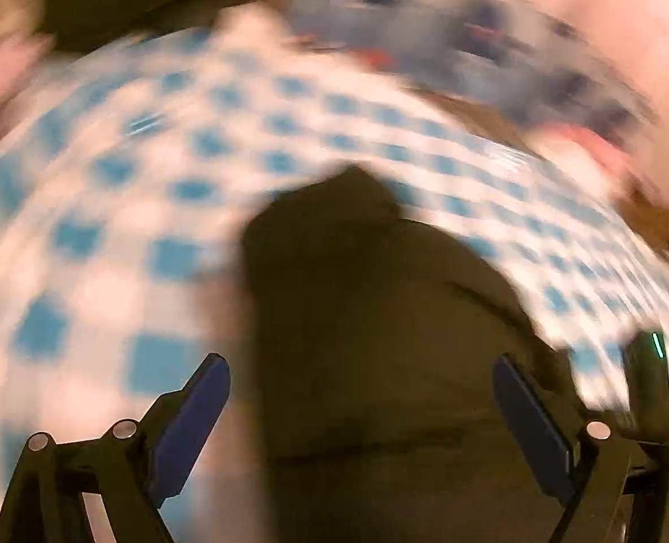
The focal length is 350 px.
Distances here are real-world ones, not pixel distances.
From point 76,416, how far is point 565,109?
1569 millimetres

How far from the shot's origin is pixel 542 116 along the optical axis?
106.7 centimetres

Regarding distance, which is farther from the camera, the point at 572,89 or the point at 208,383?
the point at 572,89

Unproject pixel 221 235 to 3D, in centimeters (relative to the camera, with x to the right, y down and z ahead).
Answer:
(-13.3, -4.1, 39.3)

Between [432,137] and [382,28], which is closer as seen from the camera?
[432,137]

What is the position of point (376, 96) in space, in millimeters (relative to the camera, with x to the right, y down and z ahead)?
(92, -401, 729)

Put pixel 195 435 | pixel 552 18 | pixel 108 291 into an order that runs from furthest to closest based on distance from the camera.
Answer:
pixel 552 18 > pixel 108 291 > pixel 195 435

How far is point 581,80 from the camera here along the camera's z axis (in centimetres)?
92.6

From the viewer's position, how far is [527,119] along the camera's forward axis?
1083 millimetres

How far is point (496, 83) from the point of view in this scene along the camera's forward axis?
0.98 m

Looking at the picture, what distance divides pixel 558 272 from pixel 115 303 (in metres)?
0.73

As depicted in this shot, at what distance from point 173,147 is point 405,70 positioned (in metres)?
0.85

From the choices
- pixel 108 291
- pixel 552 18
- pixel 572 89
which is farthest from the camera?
pixel 572 89

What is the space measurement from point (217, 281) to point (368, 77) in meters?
0.66

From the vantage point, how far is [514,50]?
0.88 meters

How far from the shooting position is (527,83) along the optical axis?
3.185 ft

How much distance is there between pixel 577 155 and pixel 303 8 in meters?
1.13

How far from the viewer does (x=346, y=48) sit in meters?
0.92

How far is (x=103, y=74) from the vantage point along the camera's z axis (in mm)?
444

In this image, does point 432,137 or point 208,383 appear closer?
point 208,383

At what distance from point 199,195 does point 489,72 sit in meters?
1.03

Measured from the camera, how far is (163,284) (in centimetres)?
32.5

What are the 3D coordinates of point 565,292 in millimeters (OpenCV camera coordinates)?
(445, 44, 570)
